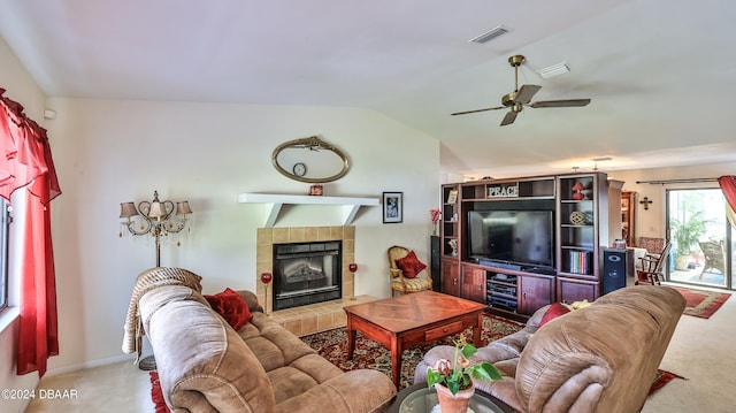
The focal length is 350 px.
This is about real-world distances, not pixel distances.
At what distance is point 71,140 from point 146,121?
24.8 inches

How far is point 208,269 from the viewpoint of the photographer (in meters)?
3.77

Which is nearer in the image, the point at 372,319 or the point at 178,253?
the point at 372,319

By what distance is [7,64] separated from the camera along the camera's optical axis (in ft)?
7.11

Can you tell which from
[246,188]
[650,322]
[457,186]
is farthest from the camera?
[457,186]

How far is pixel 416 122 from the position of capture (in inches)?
201

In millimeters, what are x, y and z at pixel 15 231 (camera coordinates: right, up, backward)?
(-2540, -182, -2506)

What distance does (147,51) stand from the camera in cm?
238

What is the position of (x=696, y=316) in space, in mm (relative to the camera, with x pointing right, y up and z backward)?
(4566, -1535, -4836)

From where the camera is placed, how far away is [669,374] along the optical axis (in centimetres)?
309

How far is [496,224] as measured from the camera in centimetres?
516

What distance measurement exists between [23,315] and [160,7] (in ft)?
7.42

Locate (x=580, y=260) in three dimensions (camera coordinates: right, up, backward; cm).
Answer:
(263, -67, -432)

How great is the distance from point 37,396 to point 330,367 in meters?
2.41

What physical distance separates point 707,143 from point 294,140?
5.22m

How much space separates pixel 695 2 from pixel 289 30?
2661 mm

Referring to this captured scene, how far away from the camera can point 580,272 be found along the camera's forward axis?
14.1 feet

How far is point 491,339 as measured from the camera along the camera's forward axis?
388 centimetres

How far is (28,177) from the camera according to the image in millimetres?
2117

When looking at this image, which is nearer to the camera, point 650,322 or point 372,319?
point 650,322

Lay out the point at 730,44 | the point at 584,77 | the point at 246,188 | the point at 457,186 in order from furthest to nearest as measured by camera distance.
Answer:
the point at 457,186 > the point at 246,188 > the point at 584,77 > the point at 730,44

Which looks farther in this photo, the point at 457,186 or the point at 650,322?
the point at 457,186

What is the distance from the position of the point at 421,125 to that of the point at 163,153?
340 centimetres
